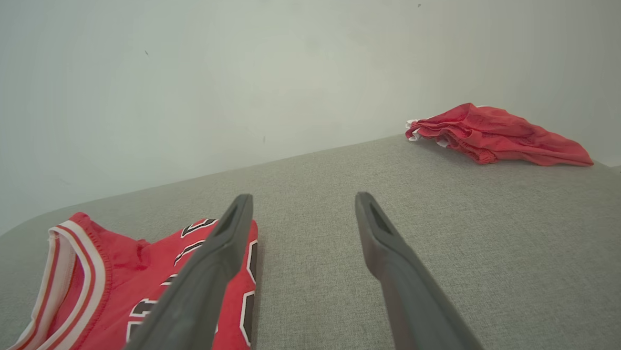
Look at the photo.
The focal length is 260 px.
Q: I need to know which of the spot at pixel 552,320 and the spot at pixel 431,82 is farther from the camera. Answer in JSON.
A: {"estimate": "spot at pixel 431,82"}
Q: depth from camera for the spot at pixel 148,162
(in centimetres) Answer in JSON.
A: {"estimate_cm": 67.7}
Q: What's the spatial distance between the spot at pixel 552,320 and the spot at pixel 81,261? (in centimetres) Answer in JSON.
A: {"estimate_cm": 37.6}
